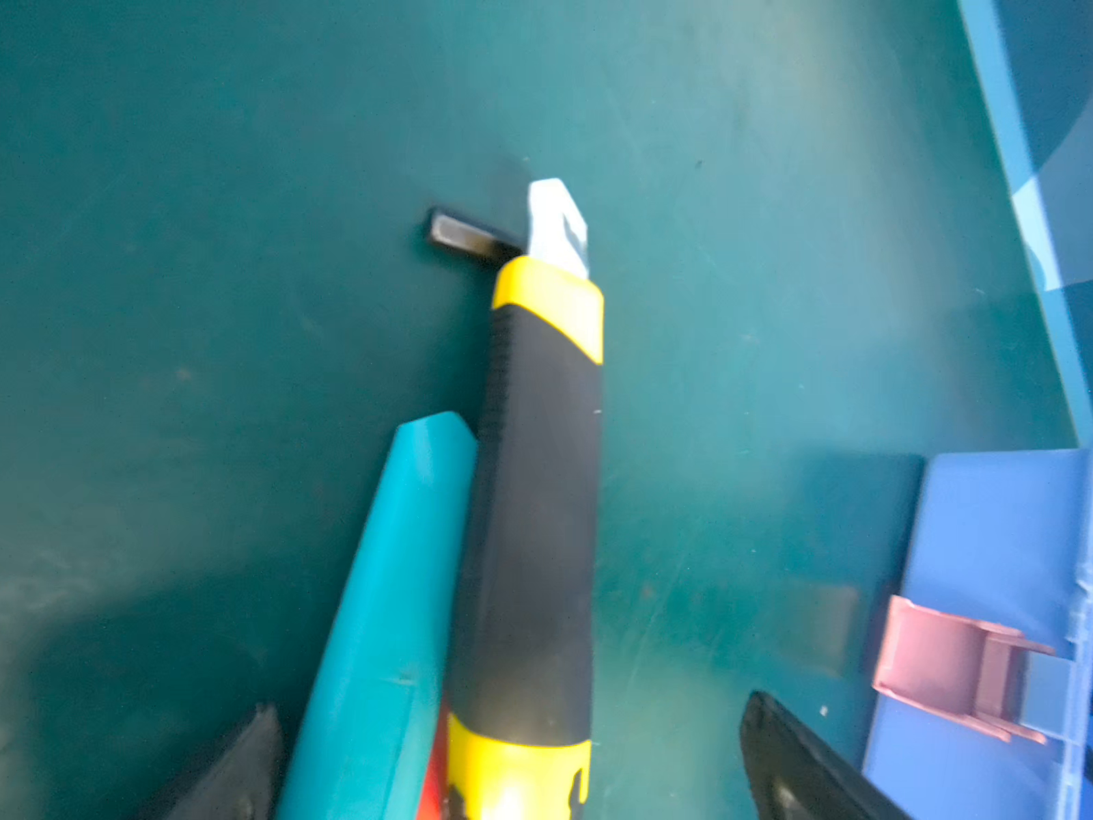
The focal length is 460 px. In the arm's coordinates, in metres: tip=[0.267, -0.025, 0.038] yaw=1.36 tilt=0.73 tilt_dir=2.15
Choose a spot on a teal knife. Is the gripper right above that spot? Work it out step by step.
Teal knife: pixel (389, 603)
Spot straight below the gripper: (507, 705)
Offset right in the picture ≈ -0.020 m
Offset up in the picture ≈ 0.019 m
Picture right, in the arm's axes = (cos(yaw), sin(yaw)) = (cos(1.36), sin(1.36)) = (0.209, 0.978)
Picture up, in the arm's axes = (-sin(yaw), cos(yaw)) = (-0.978, 0.209)
Move = offset right * picture right + offset up * picture up = -0.020 * (0.209, 0.978) + 0.019 * (-0.978, 0.209) = (-0.023, -0.016) m
New position = tip + move = (0.267, -0.025) + (-0.023, -0.016) = (0.244, -0.041) m
Distance to move = sqrt((-0.023)^2 + (-0.016)^2) = 0.028 m
Lined up (within 0.02 m)? 0.028 >= 0.02, so no
